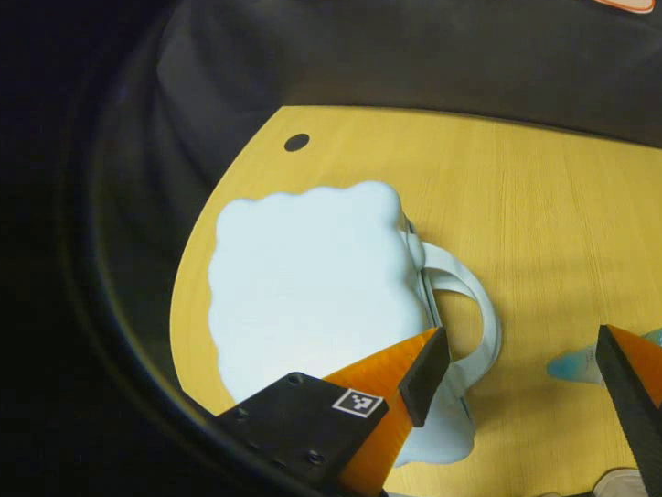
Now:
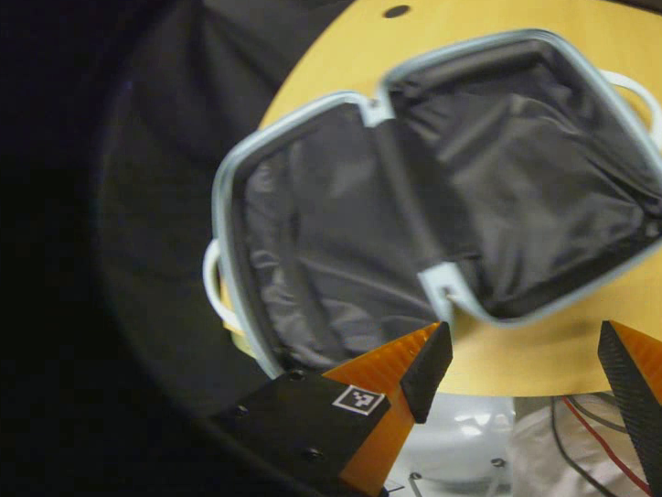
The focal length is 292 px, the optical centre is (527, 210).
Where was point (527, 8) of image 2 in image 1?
[421, 136]
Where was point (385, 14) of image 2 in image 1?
[287, 143]
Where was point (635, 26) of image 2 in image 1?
[530, 152]
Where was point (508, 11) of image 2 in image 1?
[401, 140]
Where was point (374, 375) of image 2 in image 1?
on the gripper
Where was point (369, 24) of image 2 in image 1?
[279, 148]
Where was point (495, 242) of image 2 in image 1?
hidden
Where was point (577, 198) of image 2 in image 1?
hidden
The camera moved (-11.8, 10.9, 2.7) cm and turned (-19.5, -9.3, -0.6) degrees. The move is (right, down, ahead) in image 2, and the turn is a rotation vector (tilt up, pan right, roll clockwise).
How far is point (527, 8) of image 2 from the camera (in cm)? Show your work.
In image 1: (421, 136)
Lens distortion: too large to triangulate
Depth by eye ≈ 41.1 cm
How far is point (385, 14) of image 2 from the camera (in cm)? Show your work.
In image 1: (287, 143)
Lens distortion: too large to triangulate
Depth by eye ≈ 38.4 cm
